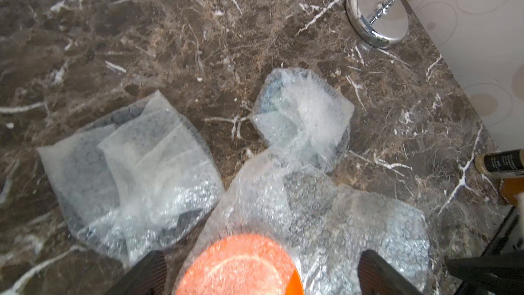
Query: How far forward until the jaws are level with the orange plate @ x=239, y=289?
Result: 8.0 cm.
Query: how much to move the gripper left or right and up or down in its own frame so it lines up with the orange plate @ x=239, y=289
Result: Left: 2.4 cm / down: 15.9 cm.
